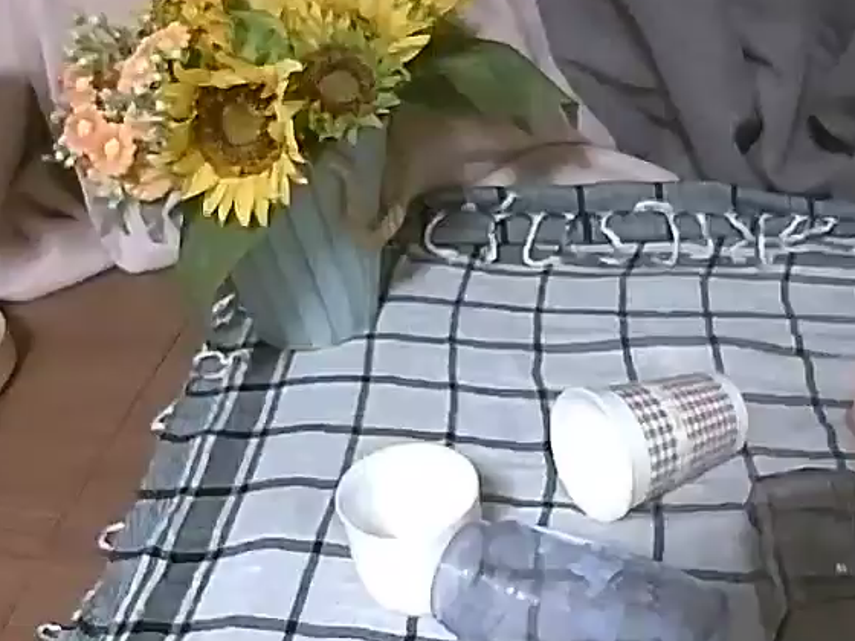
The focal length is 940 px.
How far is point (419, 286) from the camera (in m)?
0.718
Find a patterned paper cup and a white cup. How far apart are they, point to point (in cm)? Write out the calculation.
Patterned paper cup: pixel (646, 440), depth ≈ 47.2 cm
White cup: pixel (403, 524), depth ≈ 46.0 cm
Difference across the image ≈ 12.8 cm
Depth difference = 47.2 - 46.0 = 1.2 cm
Straight-line distance = √(difference across the image² + depth difference²) = √(12.8² + 1.2²) = 12.9 cm
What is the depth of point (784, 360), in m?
0.606
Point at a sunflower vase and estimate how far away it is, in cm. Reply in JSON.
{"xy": [301, 263], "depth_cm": 60.8}
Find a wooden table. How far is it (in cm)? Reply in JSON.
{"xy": [11, 476], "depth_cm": 57.2}
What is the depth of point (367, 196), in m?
0.593
